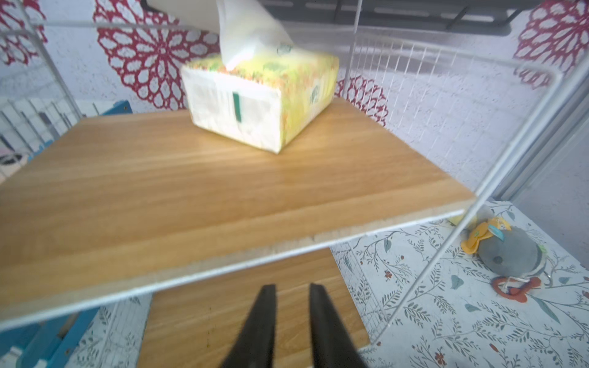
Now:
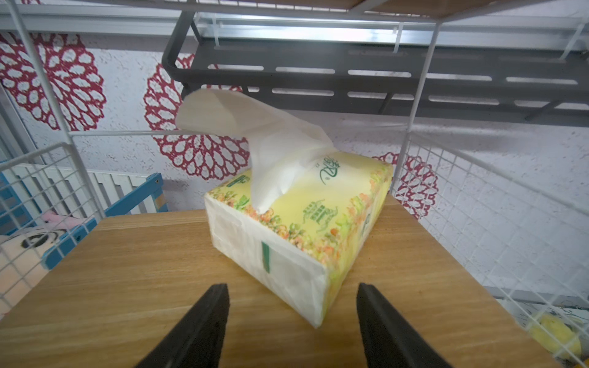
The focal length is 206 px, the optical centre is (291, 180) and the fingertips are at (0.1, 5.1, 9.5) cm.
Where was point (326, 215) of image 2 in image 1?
[280, 68]
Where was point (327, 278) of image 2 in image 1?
[281, 102]
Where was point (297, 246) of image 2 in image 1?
[258, 82]
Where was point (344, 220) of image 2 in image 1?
[293, 71]
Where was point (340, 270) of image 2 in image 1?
[290, 103]
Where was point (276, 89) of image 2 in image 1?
out of view
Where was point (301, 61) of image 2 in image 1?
out of view
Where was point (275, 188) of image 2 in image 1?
[240, 54]
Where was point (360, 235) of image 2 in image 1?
[310, 100]
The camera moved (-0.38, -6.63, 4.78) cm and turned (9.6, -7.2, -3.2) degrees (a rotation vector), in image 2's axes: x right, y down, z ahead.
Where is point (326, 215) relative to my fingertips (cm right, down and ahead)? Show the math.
Match in image 1: (280, 68)
Lens distortion: small, but non-square pixels can throw off triangulation
Estimated depth ~ 11.7 cm
Right of the camera ~ 2.0 cm
Down from the camera ~ 1.8 cm
From the fingertips = (right, down, depth) - fingertips = (2.0, 1.8, 11.7) - (0.1, 5.1, 9.5) = (1.9, -3.3, 2.2) cm
Between the fingers? no
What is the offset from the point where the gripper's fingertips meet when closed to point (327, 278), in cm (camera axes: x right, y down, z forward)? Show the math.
Match in image 1: (281, 102)
Lens distortion: small, but non-square pixels can throw off triangulation
Estimated depth ~ 9.7 cm
Right of the camera ~ 1.7 cm
Down from the camera ~ 4.3 cm
From the fingertips = (right, down, depth) - fingertips = (1.7, 4.3, 9.7) - (0.1, 5.1, 9.5) = (1.6, -0.8, 0.2) cm
Between the fingers? yes
